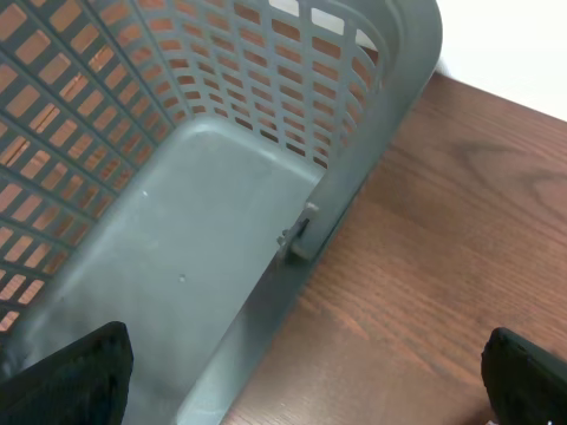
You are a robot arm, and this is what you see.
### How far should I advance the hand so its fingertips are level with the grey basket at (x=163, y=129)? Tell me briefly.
Approx. 14.7 inches.

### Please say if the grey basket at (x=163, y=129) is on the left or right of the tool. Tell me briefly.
My answer: left.

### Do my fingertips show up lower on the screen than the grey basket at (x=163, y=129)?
Yes.

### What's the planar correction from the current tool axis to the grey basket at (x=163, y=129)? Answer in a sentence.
Shift 6.9 inches left and 1.4 inches down.

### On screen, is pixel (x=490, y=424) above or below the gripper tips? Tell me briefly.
In the shot, pixel (x=490, y=424) is below the gripper tips.

